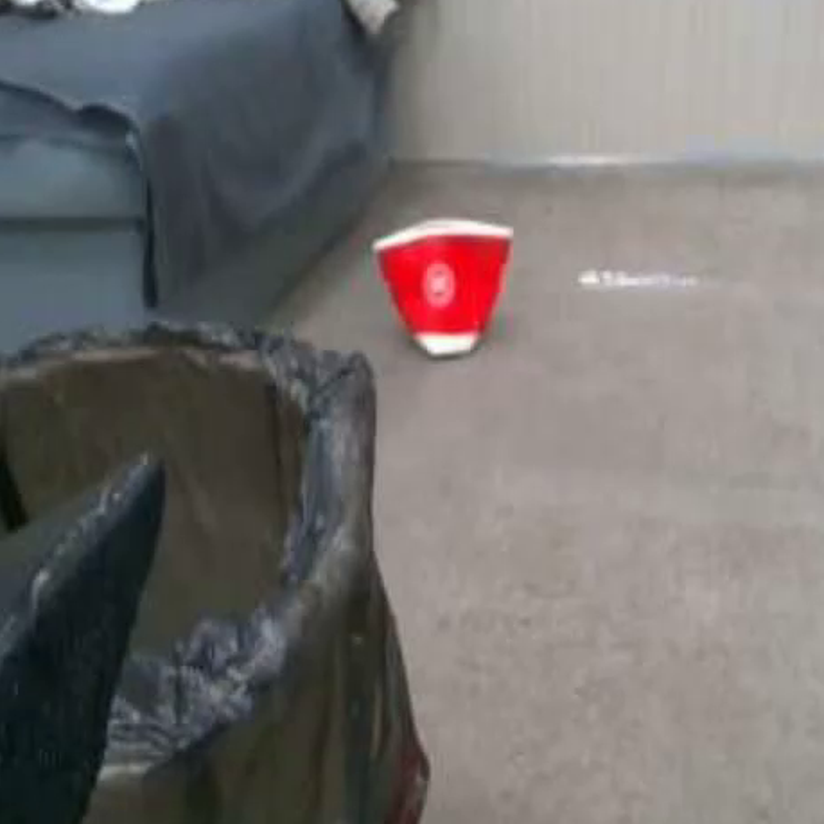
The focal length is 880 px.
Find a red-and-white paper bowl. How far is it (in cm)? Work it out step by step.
Position in the image: (444, 284)
Edge pixels: (388, 289), (505, 289)
Span in the image = 505 - 388 = 117 px
Actual span ≈ 13.0 cm
Distance = focal length · actual span / span in the image = 880 · 13.0 / 117 = 97.8 cm
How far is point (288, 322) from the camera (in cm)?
110.0
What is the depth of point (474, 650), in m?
0.631
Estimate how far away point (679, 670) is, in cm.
59.5
